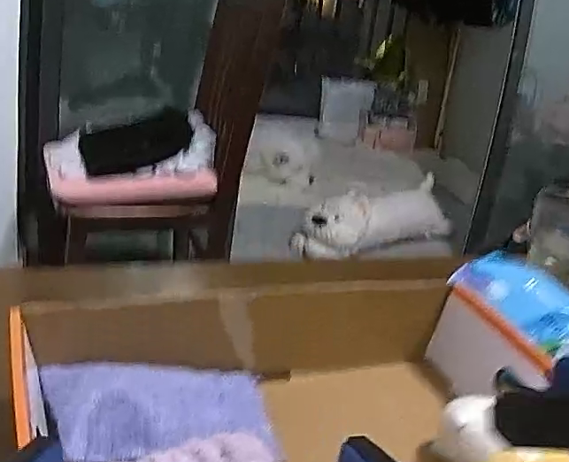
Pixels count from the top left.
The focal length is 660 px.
<question>How much is the distance from pixel (528,4) to pixel (244,189)?
(A) 0.95 m
(B) 1.40 m
(C) 0.65 m</question>
<answer>B</answer>
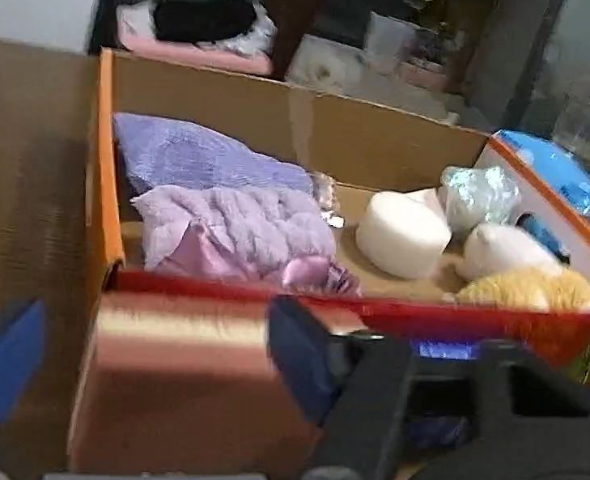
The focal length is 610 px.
<question>How much is the distance from pixel (259,358) to pixel (272,152)?
(A) 0.57 m
(B) 1.22 m
(C) 0.27 m
(D) 0.13 m</question>
<answer>C</answer>
